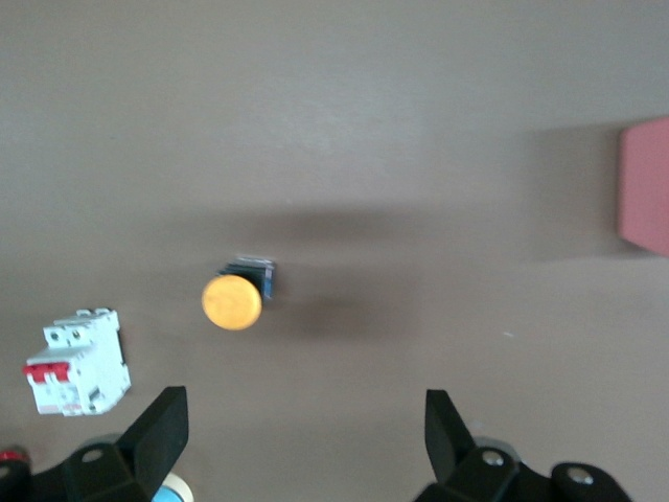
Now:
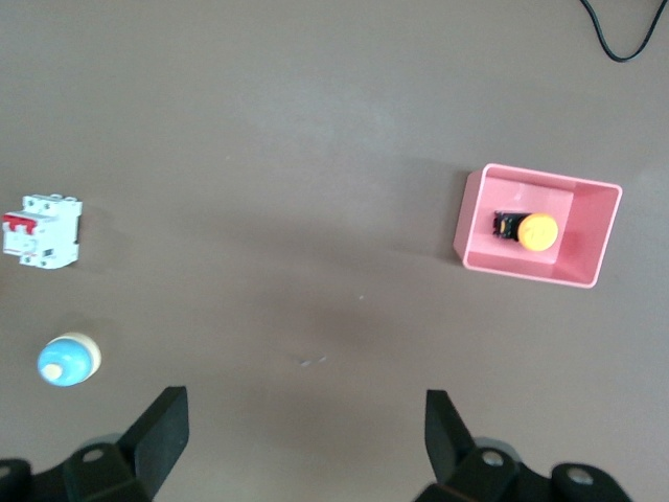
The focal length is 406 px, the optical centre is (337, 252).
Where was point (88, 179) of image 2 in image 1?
[117, 279]
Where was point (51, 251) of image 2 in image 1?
[97, 391]
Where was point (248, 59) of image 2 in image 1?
[283, 60]
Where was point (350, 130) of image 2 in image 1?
[446, 117]
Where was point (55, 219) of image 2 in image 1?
[91, 348]
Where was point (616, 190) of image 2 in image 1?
out of view
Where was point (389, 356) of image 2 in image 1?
[562, 399]
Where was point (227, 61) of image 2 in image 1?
[256, 72]
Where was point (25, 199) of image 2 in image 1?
[46, 332]
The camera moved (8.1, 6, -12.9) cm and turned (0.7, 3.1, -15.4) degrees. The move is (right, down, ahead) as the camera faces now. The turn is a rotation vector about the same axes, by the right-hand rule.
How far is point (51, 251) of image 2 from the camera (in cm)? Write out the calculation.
In image 1: (97, 391)
Lens distortion: small
Without the rotation = (97, 391) rotated by (-0.7, -3.1, 15.4) degrees = (35, 327)
Disparity in y = 327 - 251 = 76 px
Pixels from centre = 327 - 252 = 75 px
Depth = (focal length * move down - pixels from centre * move ahead) / disparity = (406 * 6 - 75 * (-12.9)) / 76 = (2436 - (-967.5)) / 76 = 3403.5 / 76 = 44.8 cm
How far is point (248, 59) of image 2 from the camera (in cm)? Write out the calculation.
In image 1: (283, 60)
Lens distortion: small
Without the rotation = (283, 60) rotated by (-0.7, -3.1, 15.4) degrees = (314, 55)
Disparity in x = 314 - 248 = 66 px
Pixels from centre = 314 - 337 = -23 px
Depth = (focal length * move right - pixels from centre * move ahead) / disparity = (406 * 8.1 - (-23) * (-12.9)) / 66 = (3288.6 - 296.7) / 66 = 2991.9 / 66 = 45.3 cm
